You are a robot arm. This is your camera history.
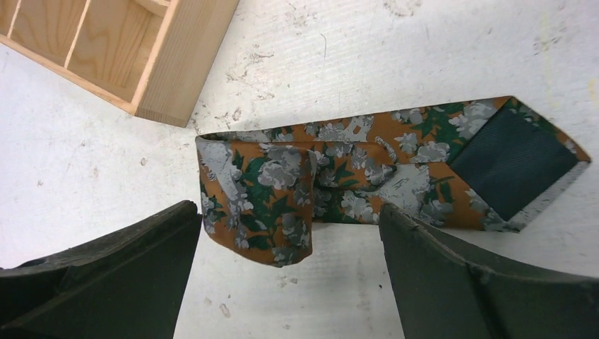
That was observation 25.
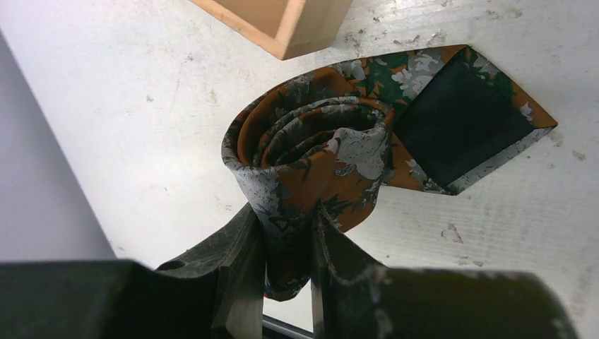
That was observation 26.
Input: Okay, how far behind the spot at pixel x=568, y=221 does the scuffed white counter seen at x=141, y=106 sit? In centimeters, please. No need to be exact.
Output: 13
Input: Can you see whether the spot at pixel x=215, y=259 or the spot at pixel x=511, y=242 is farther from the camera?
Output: spot at pixel x=511, y=242
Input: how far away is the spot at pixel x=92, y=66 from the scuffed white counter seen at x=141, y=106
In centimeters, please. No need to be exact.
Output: 7
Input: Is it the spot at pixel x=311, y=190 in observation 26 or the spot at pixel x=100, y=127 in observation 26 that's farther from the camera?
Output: spot at pixel x=100, y=127 in observation 26
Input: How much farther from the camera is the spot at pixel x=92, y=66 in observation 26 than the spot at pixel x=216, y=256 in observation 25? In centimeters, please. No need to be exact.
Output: 5
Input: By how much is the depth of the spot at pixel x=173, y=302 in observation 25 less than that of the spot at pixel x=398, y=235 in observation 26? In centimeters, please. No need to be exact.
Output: 9
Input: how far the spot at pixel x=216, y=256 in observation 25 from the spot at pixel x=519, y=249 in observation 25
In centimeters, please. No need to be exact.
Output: 21
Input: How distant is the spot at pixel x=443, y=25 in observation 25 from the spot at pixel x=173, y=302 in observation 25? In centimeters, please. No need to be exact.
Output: 22
